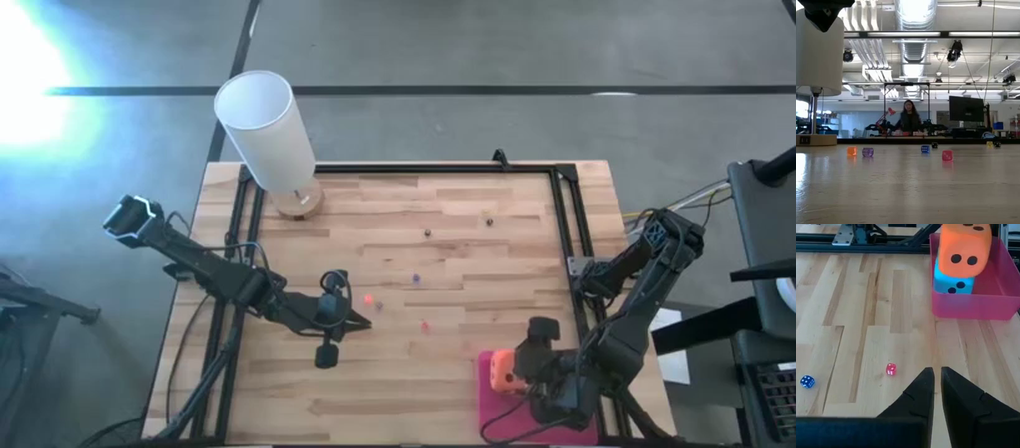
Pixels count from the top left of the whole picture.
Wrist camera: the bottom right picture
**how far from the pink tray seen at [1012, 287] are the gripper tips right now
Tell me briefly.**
Estimated at 403 mm.

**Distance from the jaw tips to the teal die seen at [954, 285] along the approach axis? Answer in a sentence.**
It's 317 mm.

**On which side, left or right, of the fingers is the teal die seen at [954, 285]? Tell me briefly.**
Right, no doubt.

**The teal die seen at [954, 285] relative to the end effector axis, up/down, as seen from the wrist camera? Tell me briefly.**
Around 18 mm up, I think.

